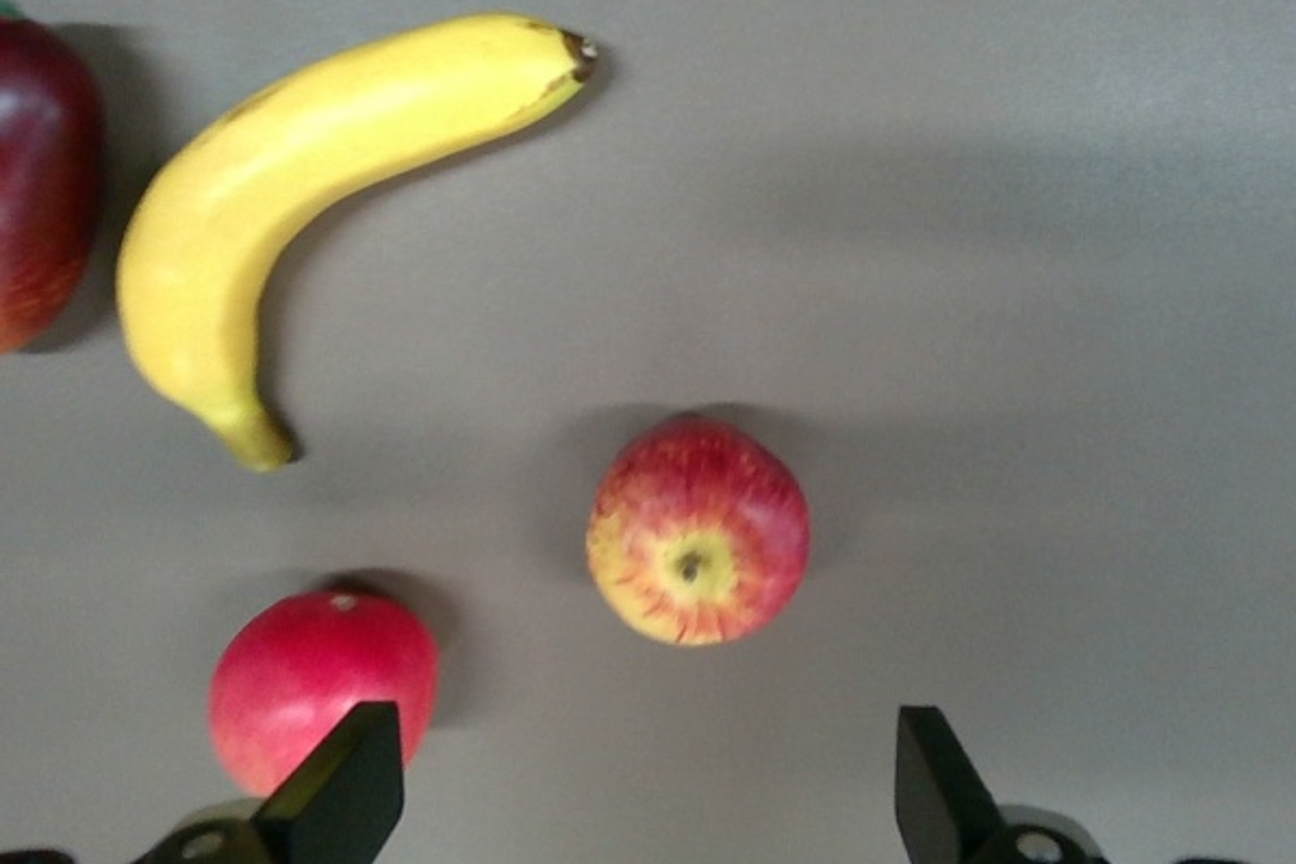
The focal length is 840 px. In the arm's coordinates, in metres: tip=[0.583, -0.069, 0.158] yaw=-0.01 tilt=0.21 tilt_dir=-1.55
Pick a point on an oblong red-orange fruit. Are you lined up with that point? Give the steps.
Oblong red-orange fruit: pixel (42, 176)
Where the gripper would land: (665, 536)
Offset right in the picture ≈ -0.185 m
Offset up in the picture ≈ 0.111 m
Picture right, in the arm's axes = (cos(yaw), sin(yaw)) = (cos(-0.01), sin(-0.01)) = (1.000, -0.010)
Picture up, in the arm's axes = (-sin(yaw), cos(yaw)) = (0.010, 1.000)
Move = offset right × picture right + offset up × picture up = -0.185 × (1.000, -0.010) + 0.111 × (0.010, 1.000) = (-0.184, 0.113) m
New position = tip + move = (0.583, -0.069) + (-0.184, 0.113) = (0.399, 0.044) m
Length of the move = √((-0.184)² + 0.113²) = 0.216 m
Lined up (within 0.02 m)? 0.216 ≥ 0.02, so no
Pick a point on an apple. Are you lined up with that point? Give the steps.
Apple: pixel (700, 530)
Where the gripper would land: (665, 536)
Offset right in the picture ≈ 0.010 m
Offset up in the picture ≈ 0.002 m
Picture right, in the arm's axes = (cos(yaw), sin(yaw)) = (cos(-0.01), sin(-0.01)) = (1.000, -0.010)
Picture up, in the arm's axes = (-sin(yaw), cos(yaw)) = (0.010, 1.000)
Move = offset right × picture right + offset up × picture up = 0.010 × (1.000, -0.010) + 0.002 × (0.010, 1.000) = (0.010, 0.002) m
New position = tip + move = (0.583, -0.069) + (0.010, 0.002) = (0.593, -0.067) m
Length of the move = √(0.010² + 0.002²) = 0.010 m
Lined up (within 0.02 m)? 0.010 < 0.02, so yes
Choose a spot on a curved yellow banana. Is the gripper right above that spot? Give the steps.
Curved yellow banana: pixel (283, 185)
Where the gripper would land: (665, 536)
Offset right in the picture ≈ -0.114 m
Offset up in the picture ≈ 0.108 m
Picture right, in the arm's axes = (cos(yaw), sin(yaw)) = (cos(-0.01), sin(-0.01)) = (1.000, -0.010)
Picture up, in the arm's axes = (-sin(yaw), cos(yaw)) = (0.010, 1.000)
Move = offset right × picture right + offset up × picture up = -0.114 × (1.000, -0.010) + 0.108 × (0.010, 1.000) = (-0.113, 0.109) m
New position = tip + move = (0.583, -0.069) + (-0.113, 0.109) = (0.470, 0.040) m
Length of the move = √((-0.113)² + 0.109²) = 0.157 m
Lined up (within 0.02 m)? 0.157 ≥ 0.02, so no
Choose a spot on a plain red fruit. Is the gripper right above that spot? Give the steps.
Plain red fruit: pixel (324, 684)
Where the gripper would land: (665, 536)
Offset right in the picture ≈ -0.117 m
Offset up in the picture ≈ -0.054 m
Picture right, in the arm's axes = (cos(yaw), sin(yaw)) = (cos(-0.01), sin(-0.01)) = (1.000, -0.010)
Picture up, in the arm's axes = (-sin(yaw), cos(yaw)) = (0.010, 1.000)
Move = offset right × picture right + offset up × picture up = -0.117 × (1.000, -0.010) + (-0.054) × (0.010, 1.000) = (-0.118, -0.053) m
New position = tip + move = (0.583, -0.069) + (-0.118, -0.053) = (0.465, -0.122) m
Length of the move = √((-0.118)² + (-0.053)²) = 0.129 m
Lined up (within 0.02 m)? 0.129 ≥ 0.02, so no
